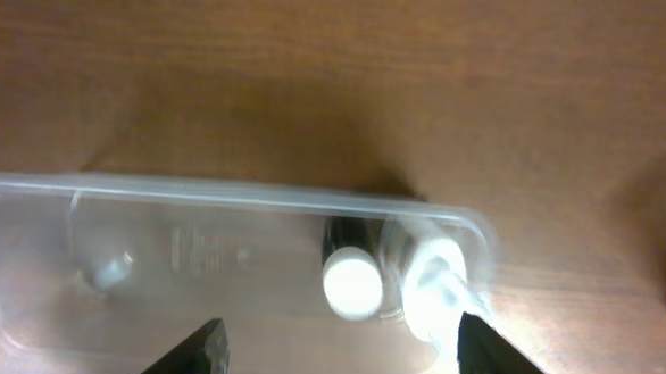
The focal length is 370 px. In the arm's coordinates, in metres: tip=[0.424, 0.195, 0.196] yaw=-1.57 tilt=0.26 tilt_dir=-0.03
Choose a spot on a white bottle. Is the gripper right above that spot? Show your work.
White bottle: at (434, 284)
Going straight down, the gripper lands at: (327, 203)
Error right in the picture ≈ 0.055 m
Error up in the picture ≈ -0.022 m
Picture right, in the arm's axes = (cos(yaw), sin(yaw)) = (cos(-1.57), sin(-1.57)) = (0.001, -1.000)
Picture up, in the arm's axes = (-sin(yaw), cos(yaw)) = (1.000, 0.001)
Move = error right × picture right + error up × picture up = 0.055 × (0.001, -1.000) + (-0.022) × (1.000, 0.001) = (-0.022, -0.055) m
New position = tip + move = (0.424, 0.195) + (-0.022, -0.055) = (0.402, 0.140) m
Distance to move = √((-0.022)² + (-0.055)²) = 0.059 m
Lined up (within 0.02 m)? 0.059 ≥ 0.02, so no
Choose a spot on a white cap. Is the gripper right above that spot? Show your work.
White cap: at (350, 279)
Going straight down, the gripper lands at: (327, 203)
Error right in the picture ≈ 0.012 m
Error up in the picture ≈ -0.018 m
Picture right, in the arm's axes = (cos(yaw), sin(yaw)) = (cos(-1.57), sin(-1.57)) = (0.001, -1.000)
Picture up, in the arm's axes = (-sin(yaw), cos(yaw)) = (1.000, 0.001)
Move = error right × picture right + error up × picture up = 0.012 × (0.001, -1.000) + (-0.018) × (1.000, 0.001) = (-0.018, -0.012) m
New position = tip + move = (0.424, 0.195) + (-0.018, -0.012) = (0.406, 0.183) m
Distance to move = √((-0.018)² + (-0.012)²) = 0.022 m
Lined up (within 0.02 m)? 0.022 ≥ 0.02, so no
